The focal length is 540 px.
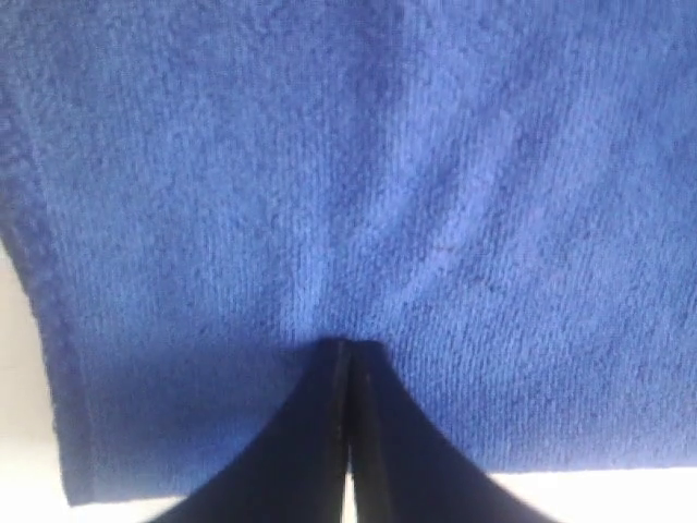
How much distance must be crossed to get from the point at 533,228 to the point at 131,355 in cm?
8.6

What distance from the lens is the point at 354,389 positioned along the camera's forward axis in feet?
0.310

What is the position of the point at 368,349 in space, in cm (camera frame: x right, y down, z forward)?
(0.4, 2.3, 11.0)

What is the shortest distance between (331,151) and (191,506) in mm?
59

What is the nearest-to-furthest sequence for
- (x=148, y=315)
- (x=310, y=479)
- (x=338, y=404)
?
(x=310, y=479)
(x=338, y=404)
(x=148, y=315)

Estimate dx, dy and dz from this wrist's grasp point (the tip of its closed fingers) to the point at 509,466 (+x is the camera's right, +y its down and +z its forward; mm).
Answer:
(38, 21, 4)

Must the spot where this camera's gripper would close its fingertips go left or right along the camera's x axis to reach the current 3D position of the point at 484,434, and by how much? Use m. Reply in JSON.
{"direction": "right", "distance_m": 0.031}

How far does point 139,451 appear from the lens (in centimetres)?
12.0

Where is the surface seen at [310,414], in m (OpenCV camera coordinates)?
(-0.006, 0.028, 0.084)

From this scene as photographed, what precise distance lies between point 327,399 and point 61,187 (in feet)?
0.200

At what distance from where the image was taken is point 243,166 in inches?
3.86

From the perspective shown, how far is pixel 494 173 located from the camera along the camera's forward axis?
9.8cm

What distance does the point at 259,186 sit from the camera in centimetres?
10.0

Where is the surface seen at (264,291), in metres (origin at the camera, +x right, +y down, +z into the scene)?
(-0.017, 0.011, 0.107)

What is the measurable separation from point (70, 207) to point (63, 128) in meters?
0.015

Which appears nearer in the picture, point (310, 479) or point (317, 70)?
point (310, 479)

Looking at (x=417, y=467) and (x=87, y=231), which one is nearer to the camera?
(x=417, y=467)

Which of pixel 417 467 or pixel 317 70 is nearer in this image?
pixel 417 467

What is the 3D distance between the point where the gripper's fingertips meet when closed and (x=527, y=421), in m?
0.042

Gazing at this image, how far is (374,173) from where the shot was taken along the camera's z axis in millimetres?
97

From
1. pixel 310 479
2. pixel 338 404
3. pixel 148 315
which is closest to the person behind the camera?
pixel 310 479

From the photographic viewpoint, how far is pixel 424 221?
101 millimetres

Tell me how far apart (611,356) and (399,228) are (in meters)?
0.056

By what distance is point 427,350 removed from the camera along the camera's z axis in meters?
0.115

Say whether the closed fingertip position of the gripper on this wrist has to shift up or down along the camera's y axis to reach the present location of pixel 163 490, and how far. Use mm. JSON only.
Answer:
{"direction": "down", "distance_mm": 25}

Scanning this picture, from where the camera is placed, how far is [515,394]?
0.118 metres

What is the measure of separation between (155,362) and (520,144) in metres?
0.085
